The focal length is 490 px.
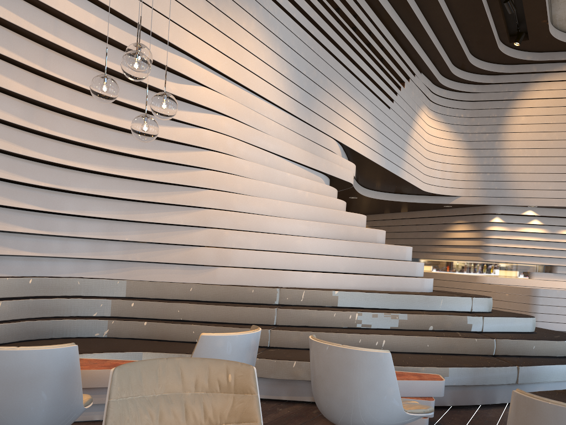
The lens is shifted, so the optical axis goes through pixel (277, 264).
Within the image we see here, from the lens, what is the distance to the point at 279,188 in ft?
17.2

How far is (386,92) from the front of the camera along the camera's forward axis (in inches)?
328

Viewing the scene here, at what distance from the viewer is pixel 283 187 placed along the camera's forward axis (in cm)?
527

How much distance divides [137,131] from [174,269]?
1.85 m

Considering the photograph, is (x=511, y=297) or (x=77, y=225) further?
(x=511, y=297)

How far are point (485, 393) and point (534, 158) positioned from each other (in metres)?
8.18

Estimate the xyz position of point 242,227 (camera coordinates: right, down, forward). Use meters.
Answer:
(-0.34, -0.37, 4.77)

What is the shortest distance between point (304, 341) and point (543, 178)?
28.6ft

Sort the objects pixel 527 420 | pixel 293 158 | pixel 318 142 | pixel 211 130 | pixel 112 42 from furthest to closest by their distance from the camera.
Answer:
pixel 318 142 > pixel 293 158 > pixel 211 130 > pixel 112 42 > pixel 527 420

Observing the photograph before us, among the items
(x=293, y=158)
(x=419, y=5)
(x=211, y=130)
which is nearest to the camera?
(x=211, y=130)

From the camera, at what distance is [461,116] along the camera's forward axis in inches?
437

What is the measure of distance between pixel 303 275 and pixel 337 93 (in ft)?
10.0

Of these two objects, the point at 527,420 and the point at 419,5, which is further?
the point at 419,5

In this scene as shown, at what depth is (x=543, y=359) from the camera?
4.74 m

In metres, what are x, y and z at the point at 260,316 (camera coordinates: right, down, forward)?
(-0.16, 0.48, 4.56)

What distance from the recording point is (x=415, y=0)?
317 inches

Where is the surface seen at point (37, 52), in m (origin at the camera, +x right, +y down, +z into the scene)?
(-1.60, -1.41, 3.25)

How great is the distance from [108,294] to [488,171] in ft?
30.8

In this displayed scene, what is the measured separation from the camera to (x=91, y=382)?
10.7ft

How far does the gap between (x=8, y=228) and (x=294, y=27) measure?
12.6ft

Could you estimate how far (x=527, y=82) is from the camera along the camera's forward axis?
35.1 ft

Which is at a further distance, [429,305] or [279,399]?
[429,305]

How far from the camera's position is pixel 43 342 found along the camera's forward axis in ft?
13.2
